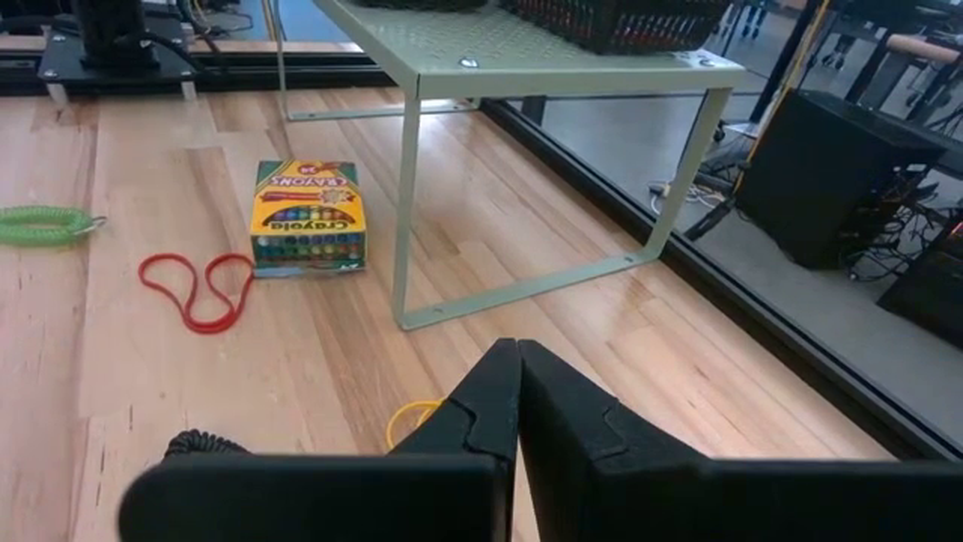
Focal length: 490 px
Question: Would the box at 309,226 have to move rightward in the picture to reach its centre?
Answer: yes

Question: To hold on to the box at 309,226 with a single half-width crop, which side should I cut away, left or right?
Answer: right

